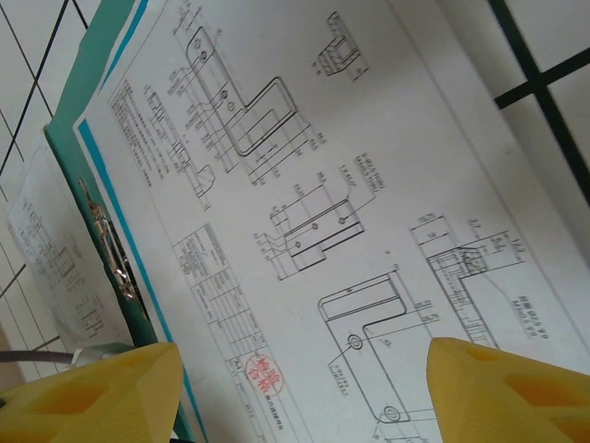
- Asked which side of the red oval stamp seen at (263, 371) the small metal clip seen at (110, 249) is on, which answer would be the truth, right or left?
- Left.
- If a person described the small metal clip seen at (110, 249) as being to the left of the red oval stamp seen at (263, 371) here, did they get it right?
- Yes.
